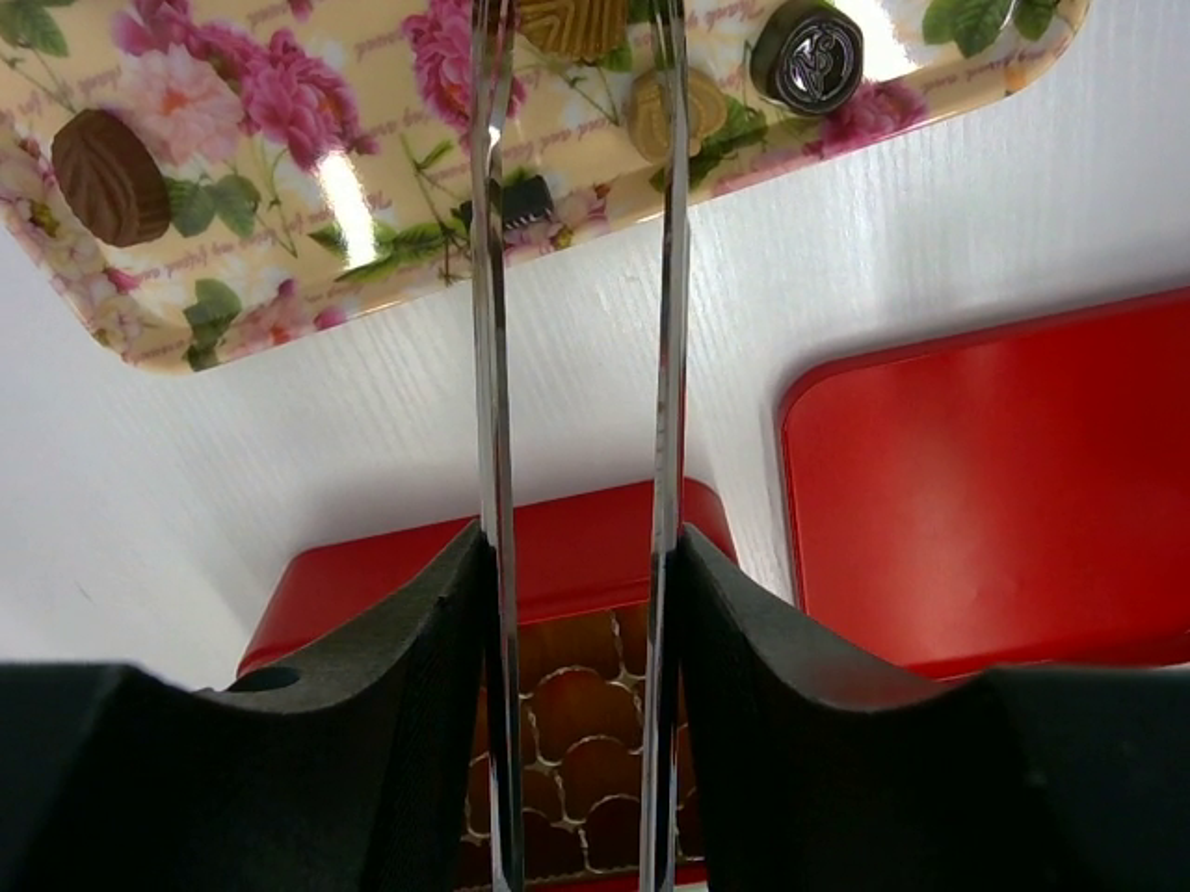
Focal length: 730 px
Operator: What's the minimum gripper opening that fits around the chocolate seen at (108,177)?
Robot: 0.025m.
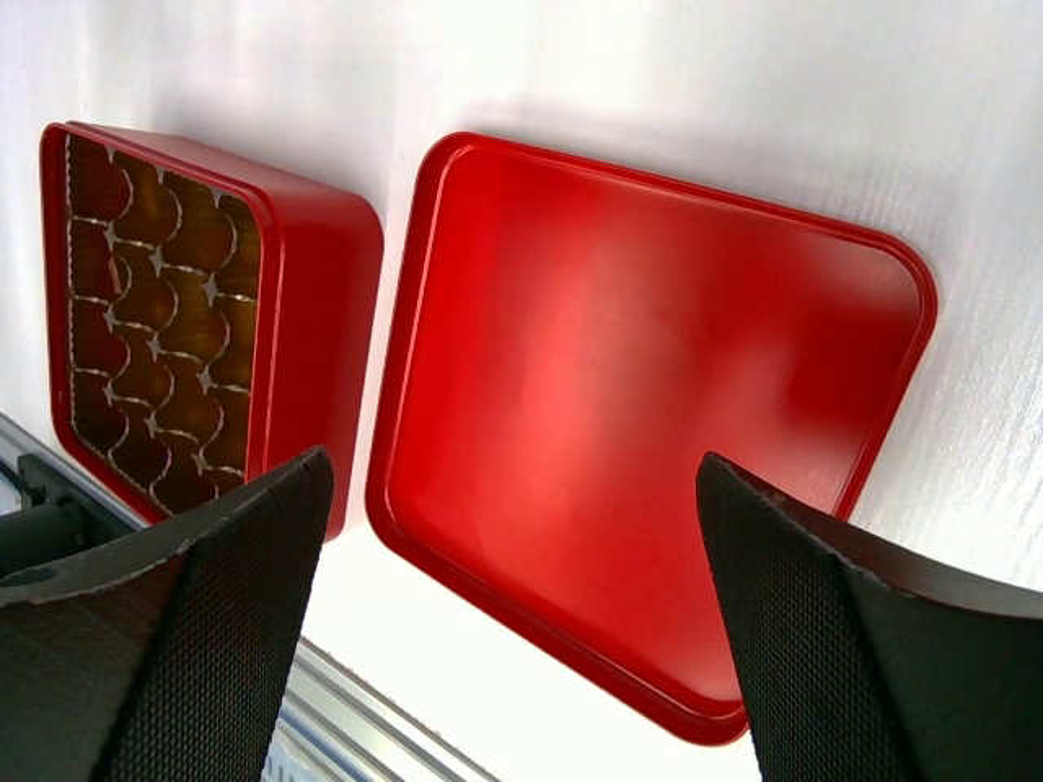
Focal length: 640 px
Operator: What's the minimum gripper opening that fits around the red lid seen at (607,325)?
Robot: 0.188m.
